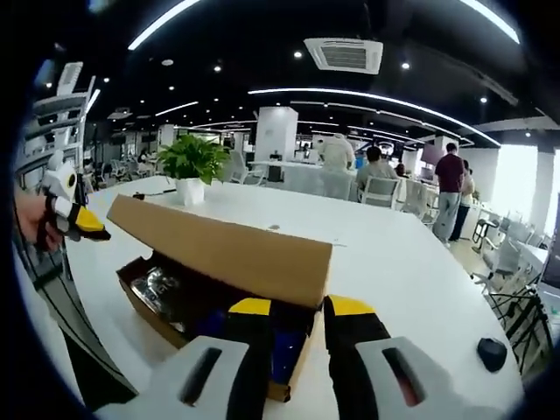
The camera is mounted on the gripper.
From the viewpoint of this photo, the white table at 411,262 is 18.4 in away.
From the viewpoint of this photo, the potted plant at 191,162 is 26.6 in away.
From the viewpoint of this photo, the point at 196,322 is 6.8 in away.
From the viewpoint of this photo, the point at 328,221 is 29.3 in away.
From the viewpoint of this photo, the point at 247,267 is 4.3 in away.
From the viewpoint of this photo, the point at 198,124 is 219.6 in away.
